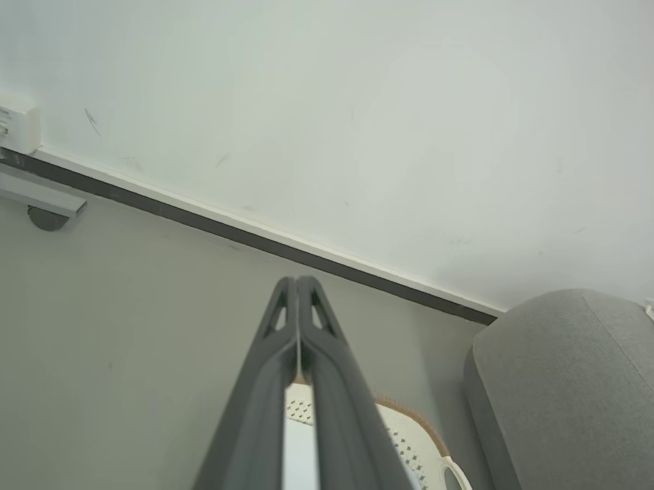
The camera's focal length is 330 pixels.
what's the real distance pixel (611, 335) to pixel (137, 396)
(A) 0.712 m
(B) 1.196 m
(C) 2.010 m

(A)

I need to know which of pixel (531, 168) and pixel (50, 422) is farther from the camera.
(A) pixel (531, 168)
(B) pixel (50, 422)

(A)

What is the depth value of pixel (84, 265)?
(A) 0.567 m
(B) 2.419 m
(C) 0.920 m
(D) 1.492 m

(A)

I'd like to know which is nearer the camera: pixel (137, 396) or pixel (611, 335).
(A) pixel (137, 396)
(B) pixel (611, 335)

(A)

